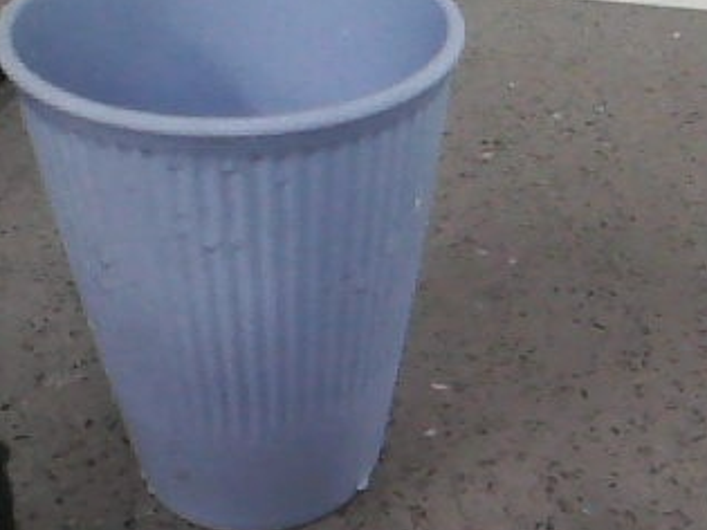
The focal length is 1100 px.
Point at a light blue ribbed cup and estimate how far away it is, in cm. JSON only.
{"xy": [236, 97], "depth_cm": 23.9}
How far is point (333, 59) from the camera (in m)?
0.232
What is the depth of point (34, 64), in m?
0.202
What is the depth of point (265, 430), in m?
0.212
